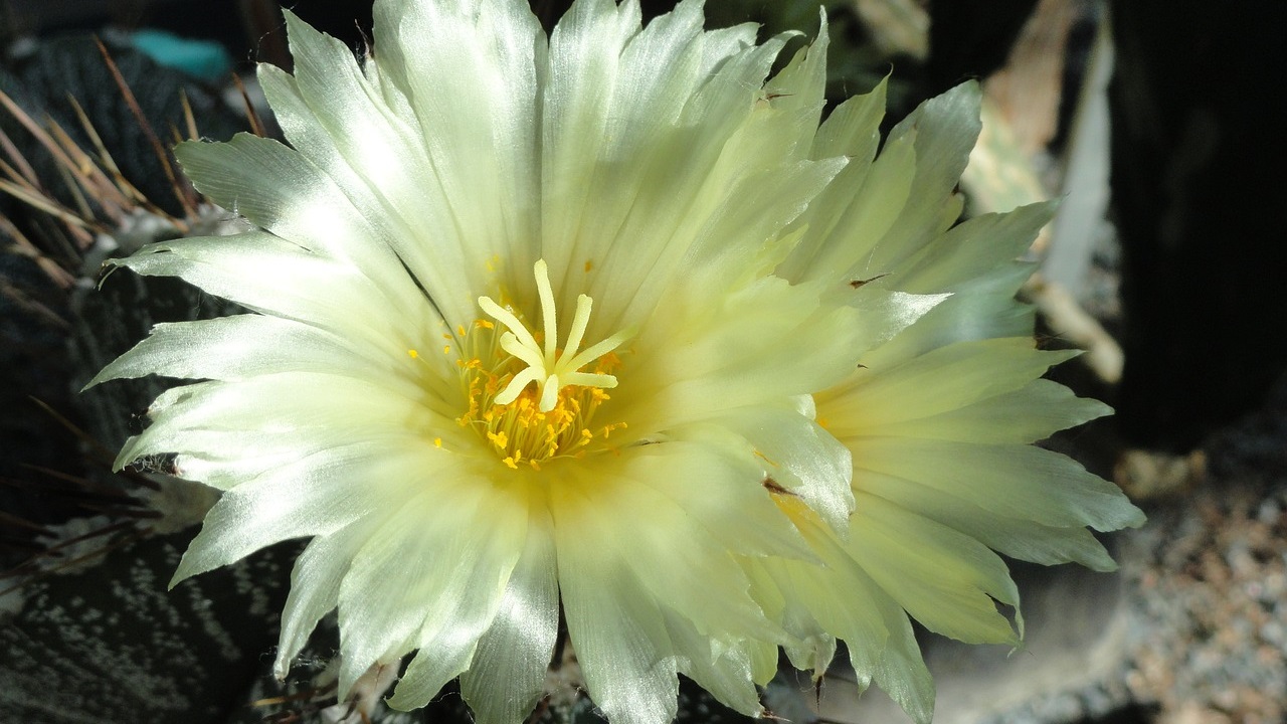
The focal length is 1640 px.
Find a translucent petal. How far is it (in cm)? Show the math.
Position in the image: (281, 421)
Edge pixels: (121, 449), (448, 411)
Size in the image = √((448 - 121)² + (449 - 411)²) = 329 px
Physical size ≈ 3.2 cm
Distance = focal length × physical size / size in the image = 1640 × 3.2 / 329 = 16.0 cm
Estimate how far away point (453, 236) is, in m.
0.184
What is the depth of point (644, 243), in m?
0.181
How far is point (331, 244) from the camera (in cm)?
17.1
